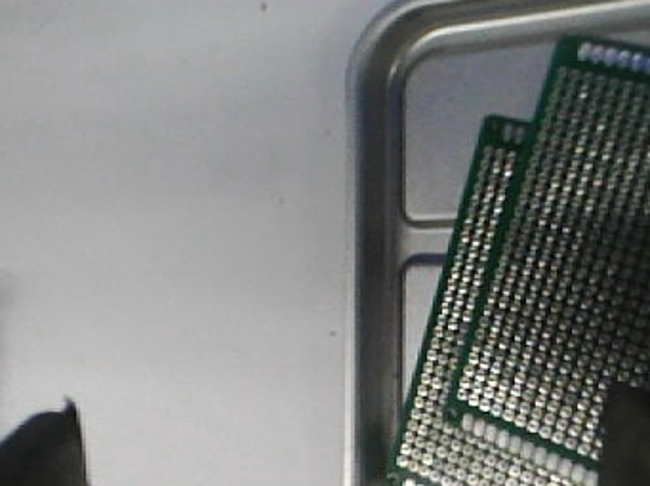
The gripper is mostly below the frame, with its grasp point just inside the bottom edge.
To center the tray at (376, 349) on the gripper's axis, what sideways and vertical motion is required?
right by 8 mm; down by 27 mm

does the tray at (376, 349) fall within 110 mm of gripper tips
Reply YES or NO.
YES

